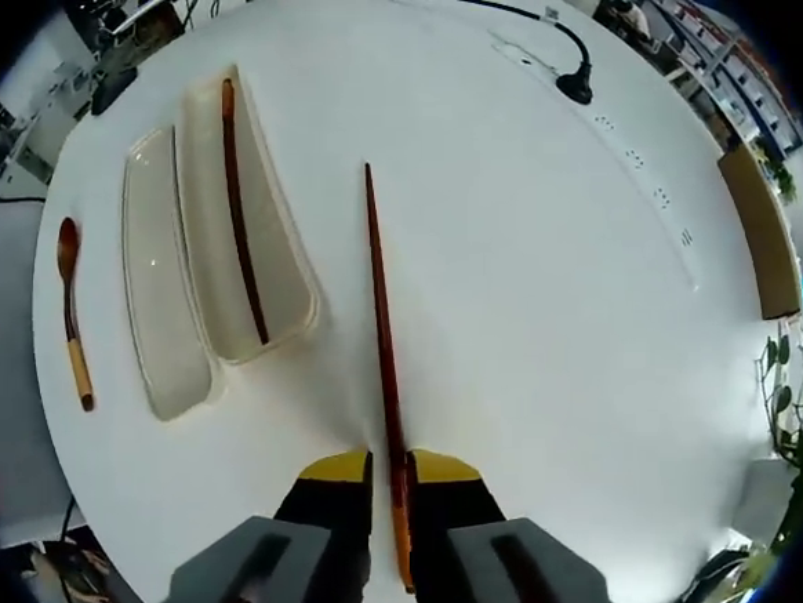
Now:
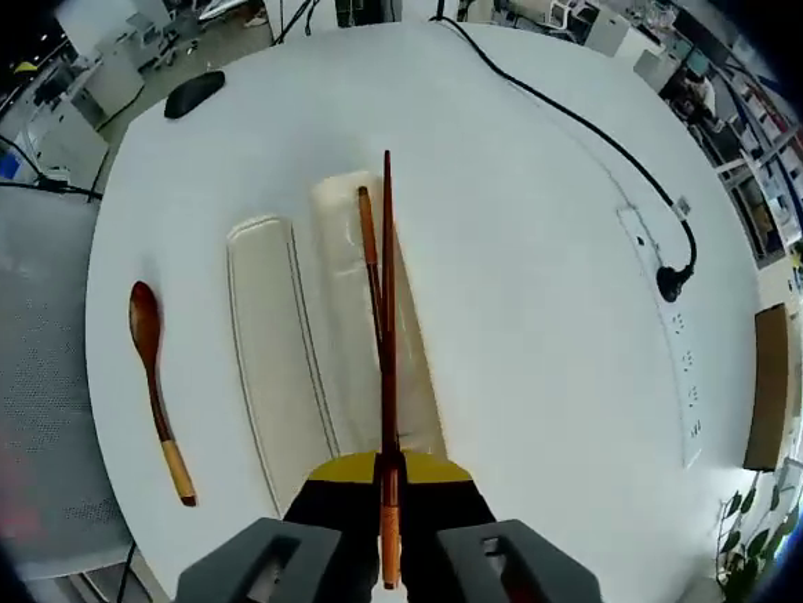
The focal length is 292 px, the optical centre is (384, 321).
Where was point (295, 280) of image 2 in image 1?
[170, 158]
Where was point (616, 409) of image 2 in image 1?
[548, 186]
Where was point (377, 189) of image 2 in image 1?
[238, 81]
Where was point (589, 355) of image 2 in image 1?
[480, 132]
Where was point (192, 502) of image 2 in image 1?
[91, 405]
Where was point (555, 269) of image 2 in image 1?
[413, 79]
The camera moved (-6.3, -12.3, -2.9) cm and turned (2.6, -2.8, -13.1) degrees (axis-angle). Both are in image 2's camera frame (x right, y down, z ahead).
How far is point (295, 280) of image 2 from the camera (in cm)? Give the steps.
Same point in image 1: (170, 158)
Lens distortion: too large to triangulate
Depth by eye: about 19.4 cm
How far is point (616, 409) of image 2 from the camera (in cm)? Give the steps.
Same point in image 1: (548, 186)
Lens distortion: too large to triangulate
Depth by eye: about 17.4 cm
